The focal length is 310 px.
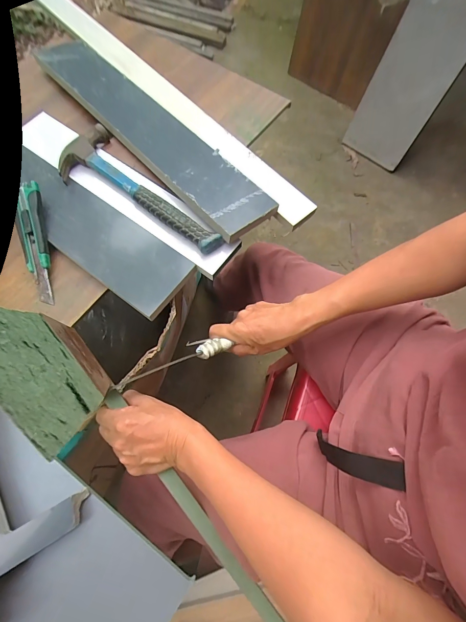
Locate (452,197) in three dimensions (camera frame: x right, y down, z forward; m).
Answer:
(0.953, -0.494, 1.338)

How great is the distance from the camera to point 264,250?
0.590 m

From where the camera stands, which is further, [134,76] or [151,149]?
[134,76]

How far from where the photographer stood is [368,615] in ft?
0.604

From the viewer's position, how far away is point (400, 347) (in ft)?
1.217

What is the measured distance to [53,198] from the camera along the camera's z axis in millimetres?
454

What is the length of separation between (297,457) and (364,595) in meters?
0.182

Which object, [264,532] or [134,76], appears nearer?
[264,532]

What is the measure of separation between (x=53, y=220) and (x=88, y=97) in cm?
23.2

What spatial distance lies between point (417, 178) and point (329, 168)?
0.422 metres

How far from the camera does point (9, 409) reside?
117 millimetres

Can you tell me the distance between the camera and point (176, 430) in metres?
0.338

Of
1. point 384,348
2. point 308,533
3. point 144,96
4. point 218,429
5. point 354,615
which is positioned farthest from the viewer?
point 218,429

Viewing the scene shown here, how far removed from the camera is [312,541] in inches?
8.95

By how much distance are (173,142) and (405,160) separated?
1284mm

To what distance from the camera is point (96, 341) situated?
806mm

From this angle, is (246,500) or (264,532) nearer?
(264,532)

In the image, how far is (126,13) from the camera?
1821 mm

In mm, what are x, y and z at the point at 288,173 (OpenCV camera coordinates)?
(239, -586, 1316)

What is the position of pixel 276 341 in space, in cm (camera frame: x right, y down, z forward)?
(5.5, 3.9, 38.5)

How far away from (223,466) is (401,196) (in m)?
1.389

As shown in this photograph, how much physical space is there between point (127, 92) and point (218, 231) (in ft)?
1.111

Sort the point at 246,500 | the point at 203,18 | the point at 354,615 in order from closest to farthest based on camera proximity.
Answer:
the point at 354,615
the point at 246,500
the point at 203,18
